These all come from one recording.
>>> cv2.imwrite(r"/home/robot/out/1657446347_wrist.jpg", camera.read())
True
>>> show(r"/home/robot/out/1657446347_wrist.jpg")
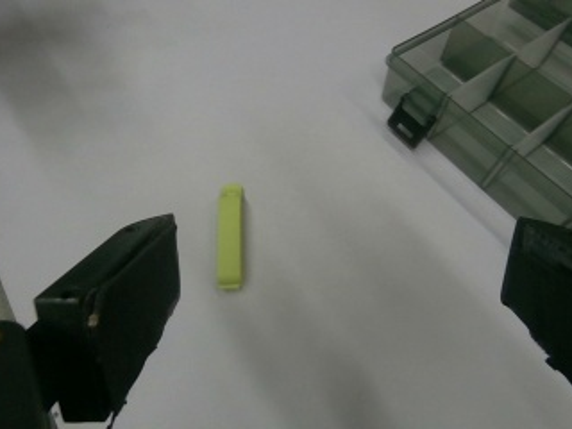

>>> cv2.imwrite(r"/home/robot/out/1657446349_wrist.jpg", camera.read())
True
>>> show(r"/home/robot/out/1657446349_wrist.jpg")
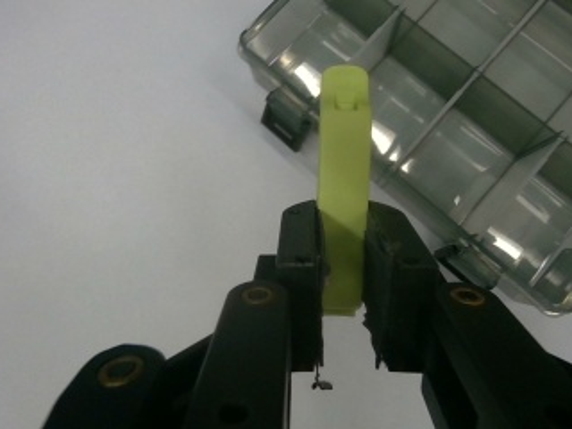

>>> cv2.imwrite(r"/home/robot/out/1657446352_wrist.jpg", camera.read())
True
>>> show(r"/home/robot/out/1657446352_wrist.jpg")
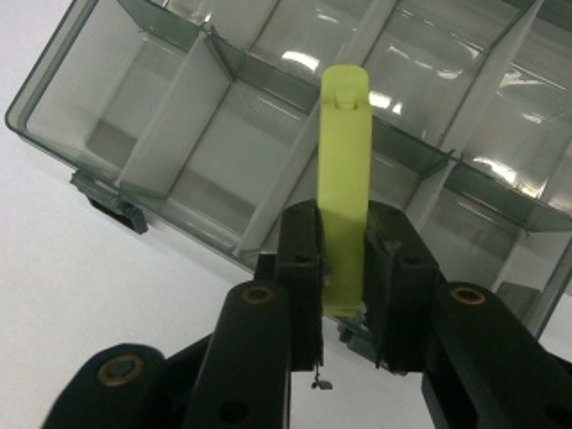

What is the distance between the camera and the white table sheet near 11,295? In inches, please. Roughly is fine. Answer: ~7 inches
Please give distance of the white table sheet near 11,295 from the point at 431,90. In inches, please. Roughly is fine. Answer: ~8 inches
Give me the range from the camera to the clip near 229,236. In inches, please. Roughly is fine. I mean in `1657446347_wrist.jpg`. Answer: ~9 inches
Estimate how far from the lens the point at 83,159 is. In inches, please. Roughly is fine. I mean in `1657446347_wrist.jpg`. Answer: ~10 inches
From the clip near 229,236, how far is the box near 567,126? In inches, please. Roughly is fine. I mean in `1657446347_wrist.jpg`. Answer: ~9 inches
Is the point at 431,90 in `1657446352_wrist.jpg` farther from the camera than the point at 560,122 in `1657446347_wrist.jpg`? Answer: no
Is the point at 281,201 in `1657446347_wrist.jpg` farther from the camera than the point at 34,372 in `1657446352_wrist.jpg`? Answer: yes
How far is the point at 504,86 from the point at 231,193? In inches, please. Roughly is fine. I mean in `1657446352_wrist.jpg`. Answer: ~5 inches
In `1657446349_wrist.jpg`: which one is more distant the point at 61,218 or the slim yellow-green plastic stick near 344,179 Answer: the point at 61,218
